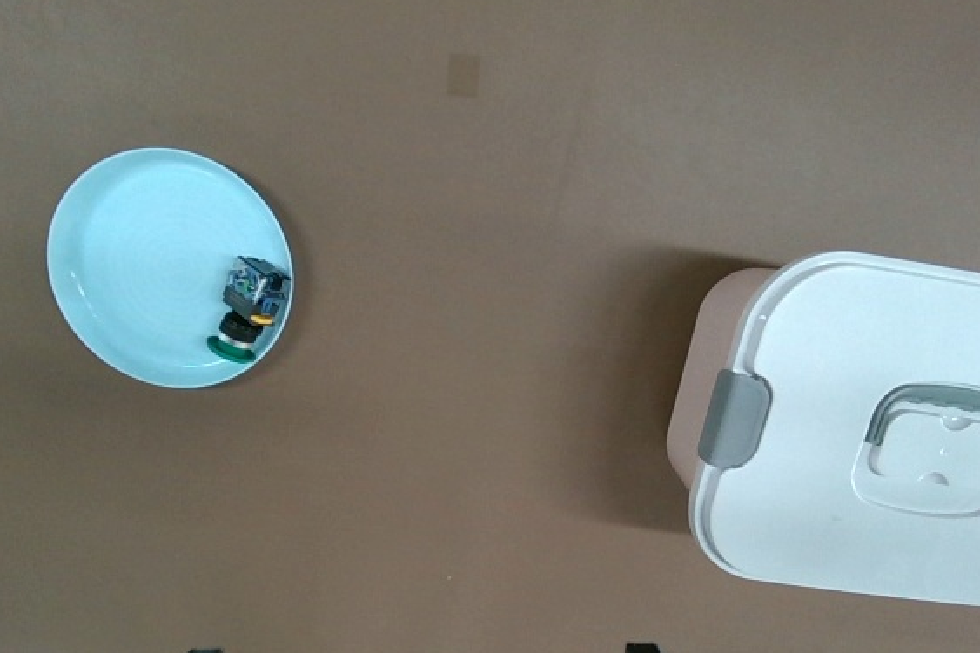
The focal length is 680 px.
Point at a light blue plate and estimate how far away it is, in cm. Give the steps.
Location: (150, 228)
Endpoints: (117, 368), (209, 161)
Size in the image = √((209 - 117)² + (368 - 161)²) = 227 px
Physical size ≈ 18.1 cm
Distance = focal length × physical size / size in the image = 680 × 18.1 / 227 = 54.2 cm
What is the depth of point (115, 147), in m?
0.509
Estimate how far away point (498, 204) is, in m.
0.541
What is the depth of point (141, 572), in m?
0.616
